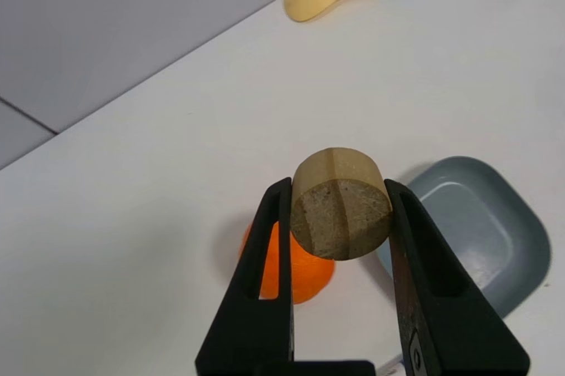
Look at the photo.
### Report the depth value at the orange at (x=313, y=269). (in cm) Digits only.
25

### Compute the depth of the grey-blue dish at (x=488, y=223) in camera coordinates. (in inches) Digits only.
13

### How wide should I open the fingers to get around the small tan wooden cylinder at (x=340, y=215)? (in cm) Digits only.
3

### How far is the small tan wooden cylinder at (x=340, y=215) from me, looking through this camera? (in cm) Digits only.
11

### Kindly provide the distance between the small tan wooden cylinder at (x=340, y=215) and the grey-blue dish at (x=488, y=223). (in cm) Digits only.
27

